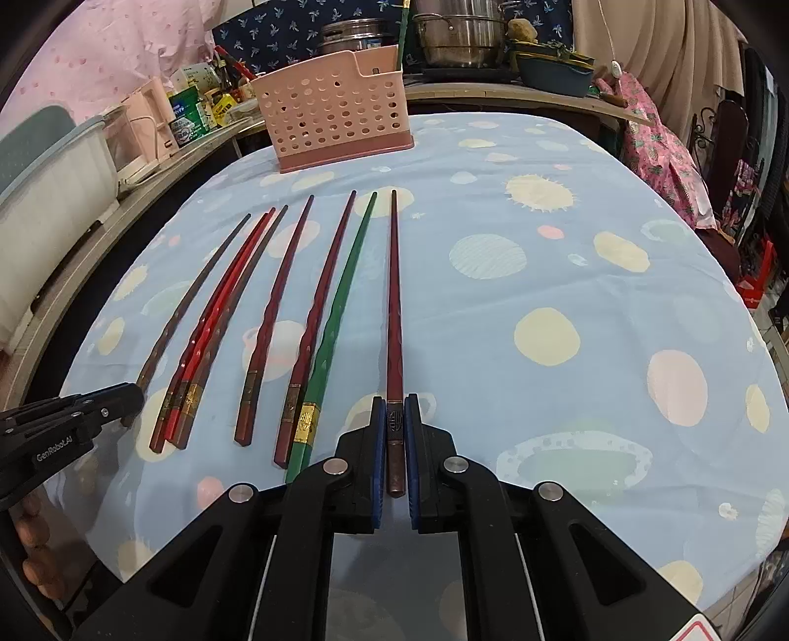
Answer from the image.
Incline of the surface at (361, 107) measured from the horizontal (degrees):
89
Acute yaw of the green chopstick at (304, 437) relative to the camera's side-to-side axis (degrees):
79
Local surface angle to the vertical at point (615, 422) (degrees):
90
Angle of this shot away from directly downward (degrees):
41
